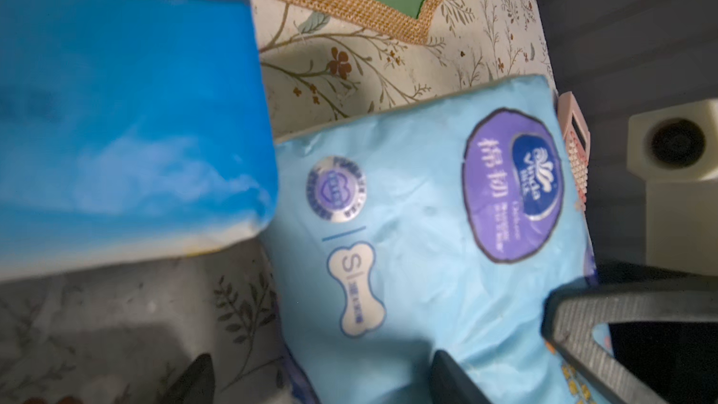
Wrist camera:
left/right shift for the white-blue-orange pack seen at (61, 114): left by 0.03 m
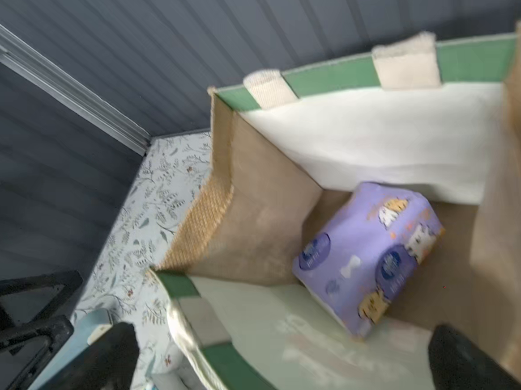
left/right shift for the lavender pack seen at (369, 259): right by 0.08 m
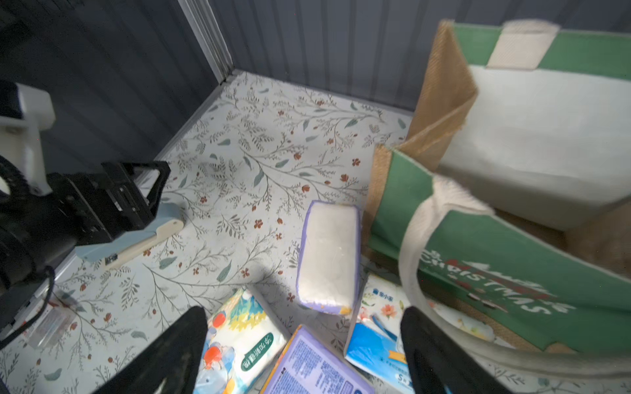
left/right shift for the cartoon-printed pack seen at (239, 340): left by 0.08 m
